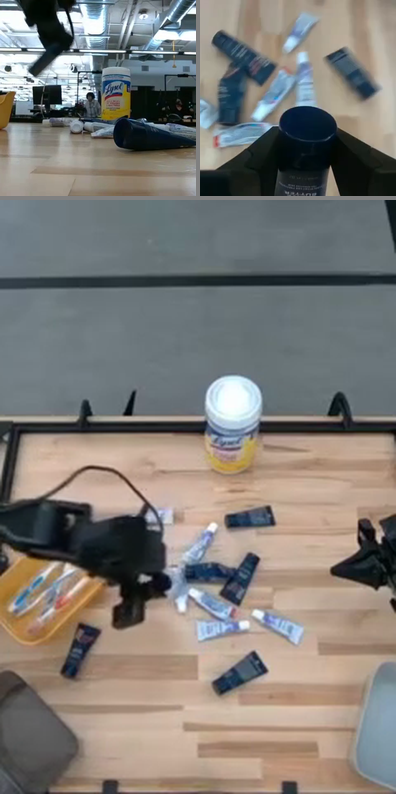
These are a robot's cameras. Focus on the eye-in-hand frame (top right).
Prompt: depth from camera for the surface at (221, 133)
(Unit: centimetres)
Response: Approximately 23.4 cm.

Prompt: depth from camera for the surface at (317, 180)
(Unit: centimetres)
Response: Approximately 8.8 cm.

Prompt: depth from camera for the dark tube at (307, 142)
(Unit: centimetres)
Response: Approximately 7.9 cm.

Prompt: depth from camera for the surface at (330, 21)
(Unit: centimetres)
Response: Approximately 36.1 cm.

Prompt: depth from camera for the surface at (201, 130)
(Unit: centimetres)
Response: Approximately 24.6 cm.

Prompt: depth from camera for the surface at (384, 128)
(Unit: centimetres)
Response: Approximately 30.5 cm.

